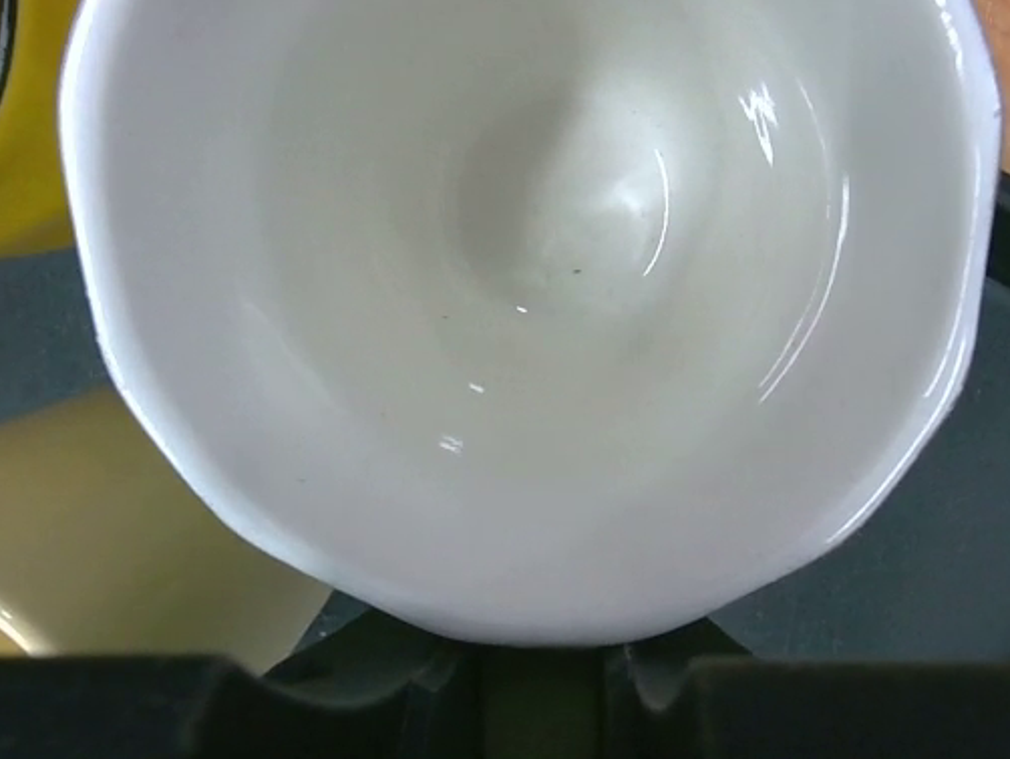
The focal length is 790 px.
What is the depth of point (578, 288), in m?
0.104
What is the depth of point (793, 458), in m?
0.082
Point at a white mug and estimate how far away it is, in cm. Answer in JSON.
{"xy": [536, 284], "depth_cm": 10.4}
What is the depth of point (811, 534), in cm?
7.9
